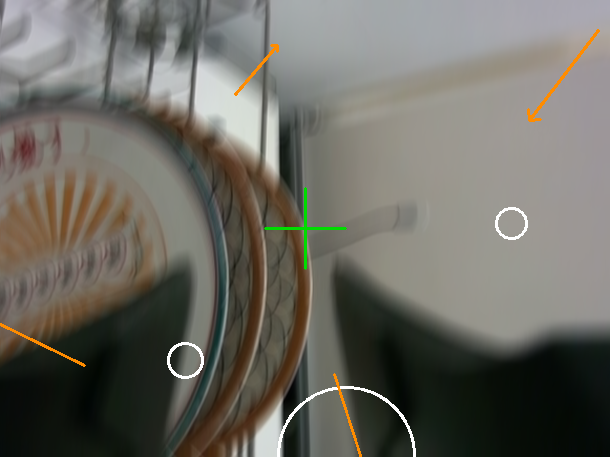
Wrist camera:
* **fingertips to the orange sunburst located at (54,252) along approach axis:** 4 centimetres
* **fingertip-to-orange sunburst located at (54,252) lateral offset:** 11 centimetres left
